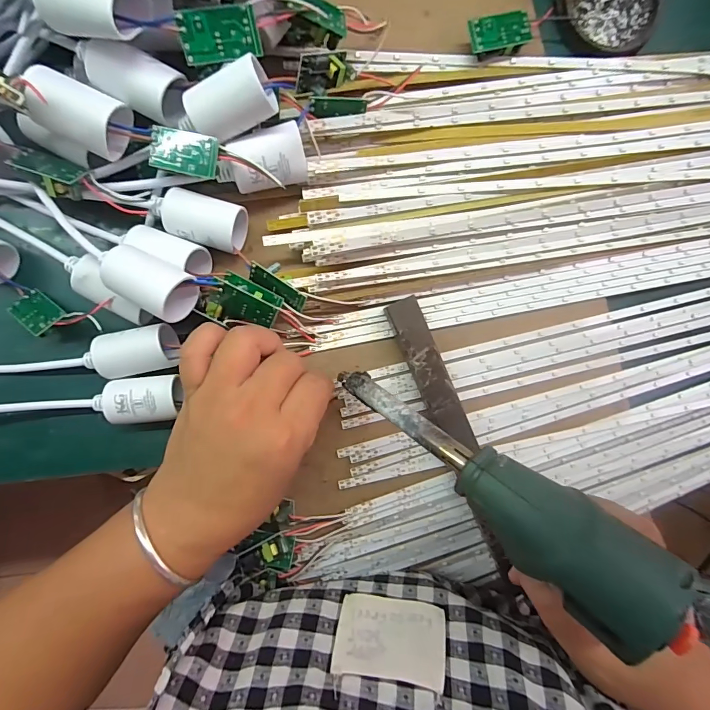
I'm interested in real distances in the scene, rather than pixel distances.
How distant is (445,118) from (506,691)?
321 millimetres

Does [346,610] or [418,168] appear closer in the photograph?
[346,610]

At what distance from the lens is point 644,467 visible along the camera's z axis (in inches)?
11.10

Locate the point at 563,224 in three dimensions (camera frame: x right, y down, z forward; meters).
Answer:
(0.139, -0.085, 0.269)

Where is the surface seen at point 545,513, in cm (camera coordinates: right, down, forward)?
(7.8, 6.5, 15.8)

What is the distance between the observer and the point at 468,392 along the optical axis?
0.897 feet

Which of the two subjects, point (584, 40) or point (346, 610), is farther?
point (584, 40)

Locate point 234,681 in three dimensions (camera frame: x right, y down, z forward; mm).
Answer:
(-62, 168, 192)

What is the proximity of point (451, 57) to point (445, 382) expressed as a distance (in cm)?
21.1

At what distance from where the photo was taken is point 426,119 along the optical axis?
10.27 inches

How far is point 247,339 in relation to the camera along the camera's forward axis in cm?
20.9

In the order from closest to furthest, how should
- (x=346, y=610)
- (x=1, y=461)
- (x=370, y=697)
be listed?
1. (x=370, y=697)
2. (x=346, y=610)
3. (x=1, y=461)

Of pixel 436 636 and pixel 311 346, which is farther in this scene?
pixel 311 346

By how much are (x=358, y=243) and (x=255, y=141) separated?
80 millimetres

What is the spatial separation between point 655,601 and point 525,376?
16.2cm

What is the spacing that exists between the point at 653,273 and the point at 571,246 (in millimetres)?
66

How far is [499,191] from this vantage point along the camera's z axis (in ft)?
0.853

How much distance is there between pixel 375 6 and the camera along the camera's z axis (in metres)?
0.265

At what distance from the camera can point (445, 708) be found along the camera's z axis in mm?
180

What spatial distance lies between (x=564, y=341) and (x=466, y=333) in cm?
7.1

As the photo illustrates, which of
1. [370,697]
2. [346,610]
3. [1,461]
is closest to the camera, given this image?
[370,697]

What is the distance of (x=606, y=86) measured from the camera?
0.275m

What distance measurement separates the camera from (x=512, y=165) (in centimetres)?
26.2
